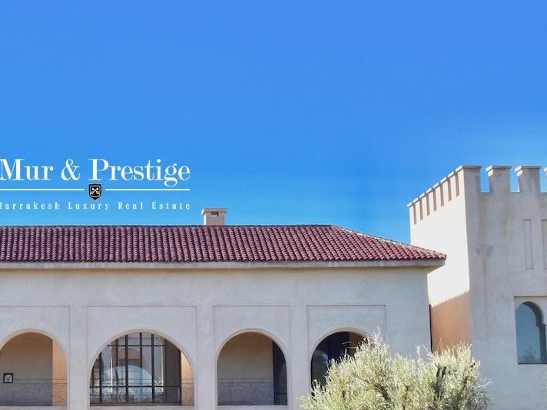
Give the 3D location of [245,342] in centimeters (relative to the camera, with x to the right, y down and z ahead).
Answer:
(-79, 374, 3169)

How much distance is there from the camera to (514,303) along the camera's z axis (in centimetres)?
3111

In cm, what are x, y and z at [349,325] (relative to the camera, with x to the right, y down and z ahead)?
(188, 307, 2992)

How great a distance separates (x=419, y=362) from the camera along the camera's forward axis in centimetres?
2170

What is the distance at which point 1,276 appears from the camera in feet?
93.7

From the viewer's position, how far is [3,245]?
2951cm

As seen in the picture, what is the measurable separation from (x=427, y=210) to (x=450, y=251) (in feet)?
7.74

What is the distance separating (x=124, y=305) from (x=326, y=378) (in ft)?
17.9

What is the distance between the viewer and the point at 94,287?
28939mm

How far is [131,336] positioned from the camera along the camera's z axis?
101 feet

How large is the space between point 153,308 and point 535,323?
393 inches

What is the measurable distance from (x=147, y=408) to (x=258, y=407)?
2.81 m

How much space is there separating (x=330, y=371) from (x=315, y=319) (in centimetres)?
687

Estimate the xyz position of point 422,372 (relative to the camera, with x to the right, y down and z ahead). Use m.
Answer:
(2.52, 2.90, 20.60)

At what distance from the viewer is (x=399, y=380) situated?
20801 millimetres

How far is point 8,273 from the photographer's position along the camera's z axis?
1125 inches

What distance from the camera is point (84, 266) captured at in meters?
28.7

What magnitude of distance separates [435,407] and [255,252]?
10577mm
